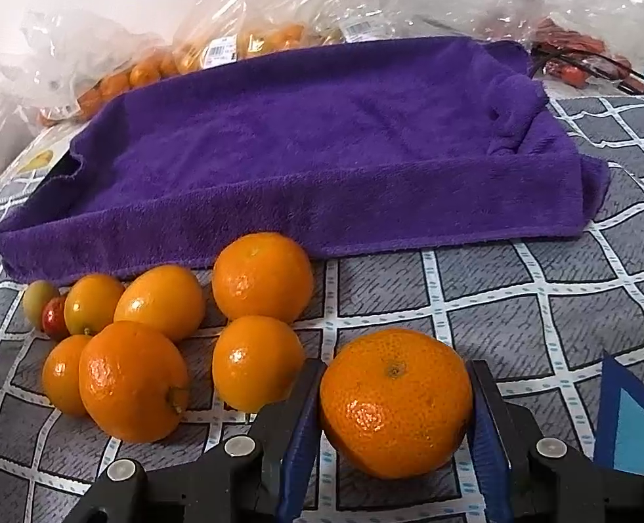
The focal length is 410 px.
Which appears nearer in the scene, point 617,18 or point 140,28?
point 617,18

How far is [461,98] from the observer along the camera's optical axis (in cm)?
25.8

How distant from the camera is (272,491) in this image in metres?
0.069

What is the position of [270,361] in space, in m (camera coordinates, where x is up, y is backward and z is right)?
(-0.031, -0.123, -0.017)

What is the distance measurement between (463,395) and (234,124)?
0.266 m

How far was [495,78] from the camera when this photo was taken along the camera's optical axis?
0.717 ft

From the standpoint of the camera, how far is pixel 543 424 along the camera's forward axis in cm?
10.7

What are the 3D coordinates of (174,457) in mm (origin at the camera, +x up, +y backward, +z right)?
(-67, -125, -55)

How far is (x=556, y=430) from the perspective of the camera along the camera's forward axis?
0.104 m

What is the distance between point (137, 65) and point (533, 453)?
54.0cm

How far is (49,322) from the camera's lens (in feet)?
0.546

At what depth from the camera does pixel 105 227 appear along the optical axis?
179mm

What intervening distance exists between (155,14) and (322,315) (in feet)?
1.731

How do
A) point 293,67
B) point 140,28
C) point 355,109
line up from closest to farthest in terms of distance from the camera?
1. point 355,109
2. point 293,67
3. point 140,28

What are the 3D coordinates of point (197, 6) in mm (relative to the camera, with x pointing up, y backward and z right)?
(297, -397, -162)

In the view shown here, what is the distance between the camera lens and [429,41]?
11.44 inches

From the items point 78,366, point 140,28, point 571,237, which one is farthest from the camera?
point 140,28

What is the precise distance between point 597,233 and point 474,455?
0.130m

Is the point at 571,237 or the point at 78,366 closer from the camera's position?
the point at 78,366

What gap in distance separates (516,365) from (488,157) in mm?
85

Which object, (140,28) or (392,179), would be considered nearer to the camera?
(392,179)

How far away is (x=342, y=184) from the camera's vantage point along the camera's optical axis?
0.162 m

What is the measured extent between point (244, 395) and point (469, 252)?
0.108 m
